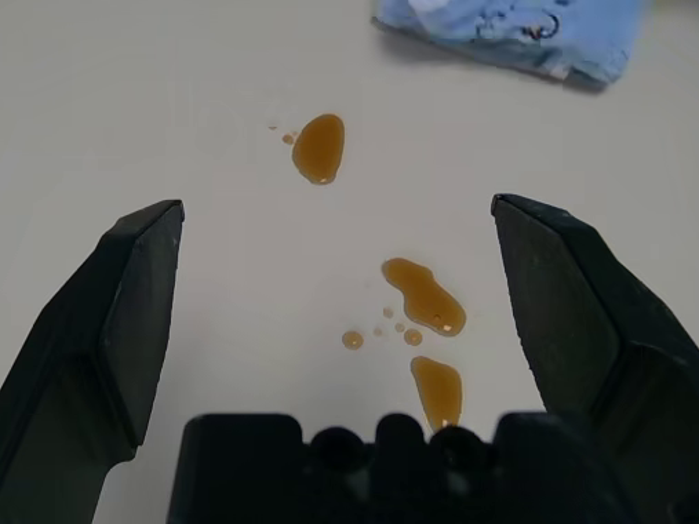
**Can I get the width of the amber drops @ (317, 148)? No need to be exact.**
3 cm

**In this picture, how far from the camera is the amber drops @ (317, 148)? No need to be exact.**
33 cm

